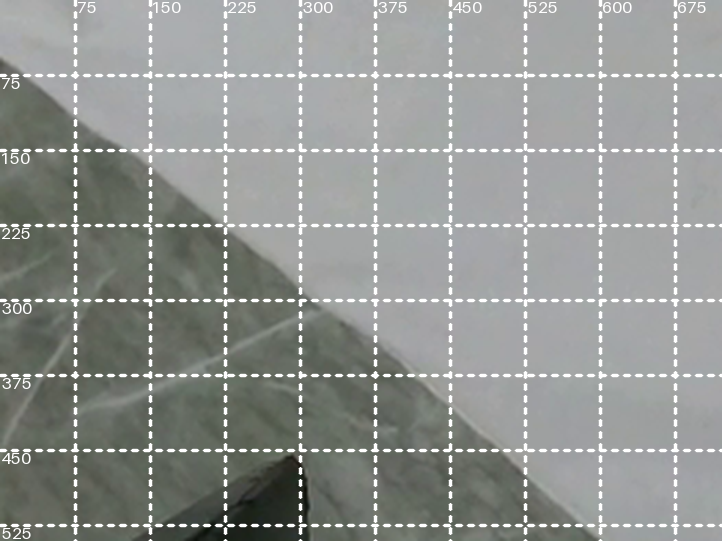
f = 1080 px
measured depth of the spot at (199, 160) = 32.3 cm.
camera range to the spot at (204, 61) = 32.2 cm.
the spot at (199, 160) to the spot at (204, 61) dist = 2.8 cm.
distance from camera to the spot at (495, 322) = 27.3 cm.
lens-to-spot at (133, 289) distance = 34.4 cm.
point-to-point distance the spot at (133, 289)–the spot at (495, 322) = 12.4 cm.
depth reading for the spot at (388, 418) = 29.5 cm.
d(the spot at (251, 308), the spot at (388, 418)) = 5.3 cm.
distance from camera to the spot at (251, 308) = 31.9 cm.
